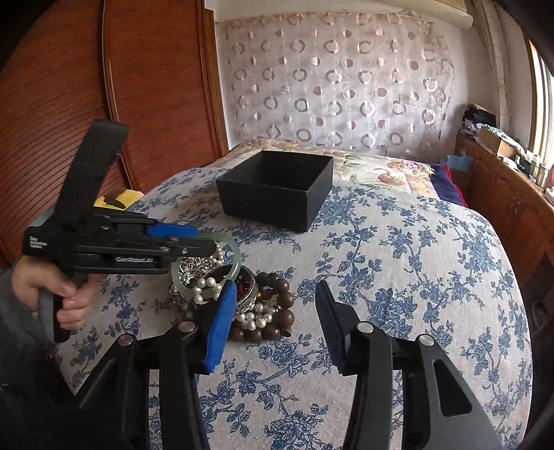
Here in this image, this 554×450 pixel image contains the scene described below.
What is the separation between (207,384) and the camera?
12.6 cm

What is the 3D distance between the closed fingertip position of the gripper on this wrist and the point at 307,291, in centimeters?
7.0

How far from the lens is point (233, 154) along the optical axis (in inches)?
50.24

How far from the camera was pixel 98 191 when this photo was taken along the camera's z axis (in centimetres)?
10.3

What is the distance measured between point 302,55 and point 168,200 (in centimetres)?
200.9

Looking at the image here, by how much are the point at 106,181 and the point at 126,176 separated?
0.366ft

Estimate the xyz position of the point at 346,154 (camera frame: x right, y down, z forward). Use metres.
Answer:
(0.446, -0.505, 1.243)

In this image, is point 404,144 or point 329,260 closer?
point 329,260

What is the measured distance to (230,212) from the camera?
11.51 inches

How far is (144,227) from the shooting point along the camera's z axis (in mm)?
189

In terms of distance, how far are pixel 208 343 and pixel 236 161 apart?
1.208 meters

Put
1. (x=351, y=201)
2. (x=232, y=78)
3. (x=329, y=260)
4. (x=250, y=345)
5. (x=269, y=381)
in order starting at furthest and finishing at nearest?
(x=232, y=78) > (x=351, y=201) > (x=329, y=260) > (x=250, y=345) > (x=269, y=381)

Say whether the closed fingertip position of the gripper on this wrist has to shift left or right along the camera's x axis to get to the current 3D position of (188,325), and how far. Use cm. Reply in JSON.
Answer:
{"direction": "left", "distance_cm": 3.5}

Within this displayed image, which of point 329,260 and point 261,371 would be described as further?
point 329,260

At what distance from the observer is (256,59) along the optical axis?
5.308ft

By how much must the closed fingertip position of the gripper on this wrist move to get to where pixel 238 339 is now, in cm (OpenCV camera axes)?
(-3.1, 4.8, 2.4)

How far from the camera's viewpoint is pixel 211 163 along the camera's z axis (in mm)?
1279

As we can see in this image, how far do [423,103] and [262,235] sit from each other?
6.899 feet

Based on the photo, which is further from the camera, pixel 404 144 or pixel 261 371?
pixel 404 144

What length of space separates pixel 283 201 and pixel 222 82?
2.377 metres

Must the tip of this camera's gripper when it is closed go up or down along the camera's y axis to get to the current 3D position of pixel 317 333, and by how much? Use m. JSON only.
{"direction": "down", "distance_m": 0.045}

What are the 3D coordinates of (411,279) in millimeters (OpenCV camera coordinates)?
(140, 48, 185)

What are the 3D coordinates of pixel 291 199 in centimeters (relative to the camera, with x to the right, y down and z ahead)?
(1.7, -3.7, 23.4)

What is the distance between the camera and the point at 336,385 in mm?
120

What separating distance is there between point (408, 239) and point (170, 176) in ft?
3.787

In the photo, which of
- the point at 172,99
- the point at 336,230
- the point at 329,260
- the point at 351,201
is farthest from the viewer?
the point at 172,99

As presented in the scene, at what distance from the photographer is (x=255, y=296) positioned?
16.4 centimetres
